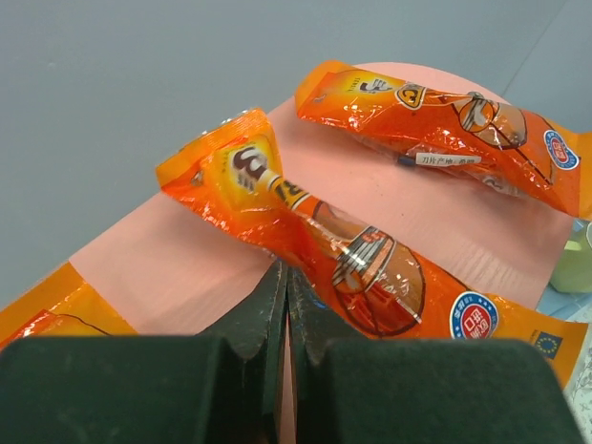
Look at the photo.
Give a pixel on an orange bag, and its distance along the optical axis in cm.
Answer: x=365, y=263, 13 centimeters
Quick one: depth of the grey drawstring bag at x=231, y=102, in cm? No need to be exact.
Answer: Not in this picture.
